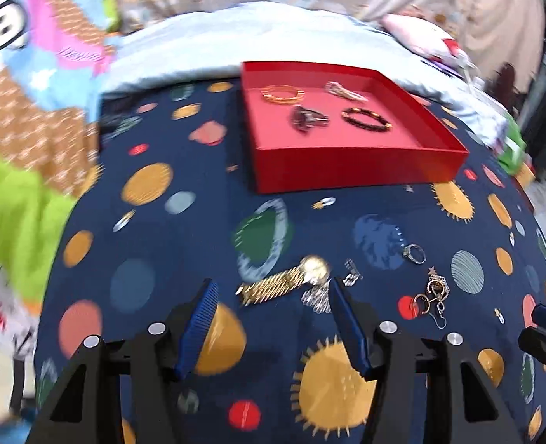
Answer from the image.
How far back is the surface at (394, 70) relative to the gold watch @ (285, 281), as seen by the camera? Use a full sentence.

Compared with the gold watch @ (285, 281), the surface at (394, 70) is farther from the lens by 0.249 metres.

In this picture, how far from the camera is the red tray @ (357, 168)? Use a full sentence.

Along the camera's viewing axis, the red tray @ (357, 168) is 0.195 metres out.

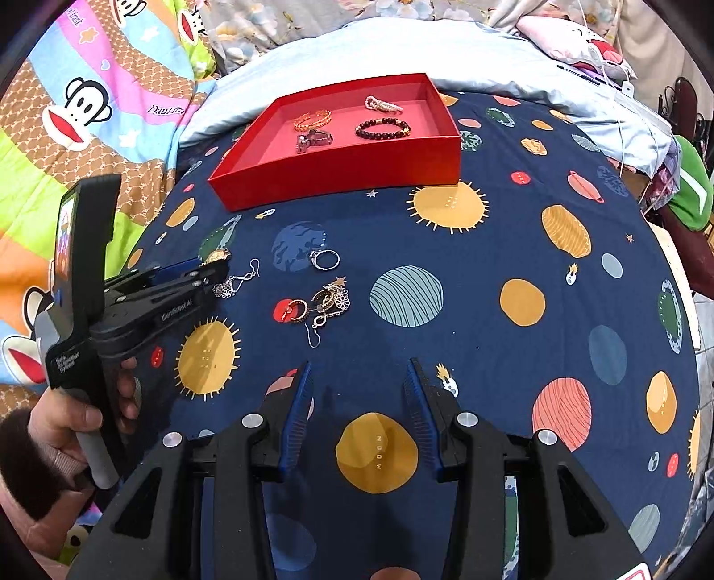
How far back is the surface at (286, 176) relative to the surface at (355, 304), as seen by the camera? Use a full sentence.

Compared with the surface at (355, 304), the surface at (286, 176) is farther from the lens by 0.041 metres.

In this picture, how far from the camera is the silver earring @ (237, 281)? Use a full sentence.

Along the camera's viewing axis, the silver earring @ (237, 281) is 0.221 metres out.

